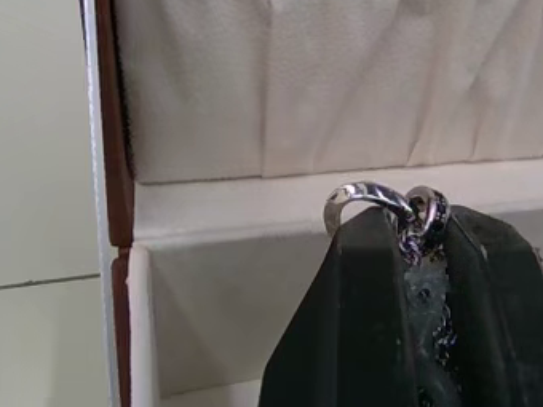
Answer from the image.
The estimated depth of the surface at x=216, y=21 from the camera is 137 mm.
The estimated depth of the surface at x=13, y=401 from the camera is 174 mm.
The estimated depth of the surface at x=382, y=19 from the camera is 144 mm.
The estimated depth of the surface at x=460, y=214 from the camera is 88 mm.
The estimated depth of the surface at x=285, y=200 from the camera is 150 mm.
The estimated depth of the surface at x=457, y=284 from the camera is 78 mm.
